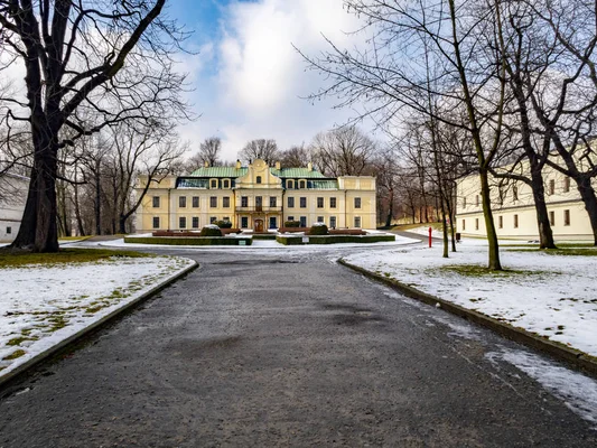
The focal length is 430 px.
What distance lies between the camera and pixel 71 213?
225 ft

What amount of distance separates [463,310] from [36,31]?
1816 cm

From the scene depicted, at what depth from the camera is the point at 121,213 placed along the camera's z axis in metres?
55.4

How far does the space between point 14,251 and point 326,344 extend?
20289 mm

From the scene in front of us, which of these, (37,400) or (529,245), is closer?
(37,400)

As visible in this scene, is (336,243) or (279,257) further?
(336,243)

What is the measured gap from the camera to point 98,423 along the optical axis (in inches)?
118

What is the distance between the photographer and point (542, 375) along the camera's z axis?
3.97 metres

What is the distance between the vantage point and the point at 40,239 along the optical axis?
1991 cm

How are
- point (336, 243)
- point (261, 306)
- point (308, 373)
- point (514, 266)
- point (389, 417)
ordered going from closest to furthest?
point (389, 417) → point (308, 373) → point (261, 306) → point (514, 266) → point (336, 243)

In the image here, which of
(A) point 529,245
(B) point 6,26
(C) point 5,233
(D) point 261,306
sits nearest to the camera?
(D) point 261,306

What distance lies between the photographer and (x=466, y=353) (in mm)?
4717

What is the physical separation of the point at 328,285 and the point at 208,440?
26.4ft

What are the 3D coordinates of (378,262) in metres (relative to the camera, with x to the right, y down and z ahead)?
(3.07, 1.49, 16.57)

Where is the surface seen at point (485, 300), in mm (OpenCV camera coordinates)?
(3260, 1337, 7462)

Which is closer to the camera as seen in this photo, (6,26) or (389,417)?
(389,417)

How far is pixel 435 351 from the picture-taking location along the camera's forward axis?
4.79m

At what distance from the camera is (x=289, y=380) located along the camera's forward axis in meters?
3.82

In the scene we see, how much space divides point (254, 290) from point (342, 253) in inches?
581

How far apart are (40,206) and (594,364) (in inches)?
840

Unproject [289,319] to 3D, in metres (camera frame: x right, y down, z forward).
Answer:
(-0.13, 1.43, 6.43)

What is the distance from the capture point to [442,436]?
9.04 ft

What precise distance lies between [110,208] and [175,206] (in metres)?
10.8
